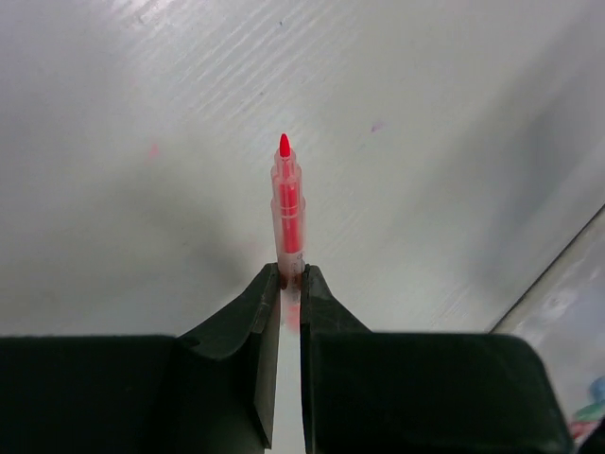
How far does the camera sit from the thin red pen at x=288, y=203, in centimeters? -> 14.3 centimeters.
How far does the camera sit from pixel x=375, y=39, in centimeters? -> 16.9 centimeters.
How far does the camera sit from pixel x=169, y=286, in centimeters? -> 16.9 centimeters.
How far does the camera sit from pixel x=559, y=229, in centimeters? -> 33.6 centimeters.
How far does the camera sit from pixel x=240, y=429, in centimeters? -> 7.0 centimeters.
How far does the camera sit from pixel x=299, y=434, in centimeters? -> 26.8 centimeters.
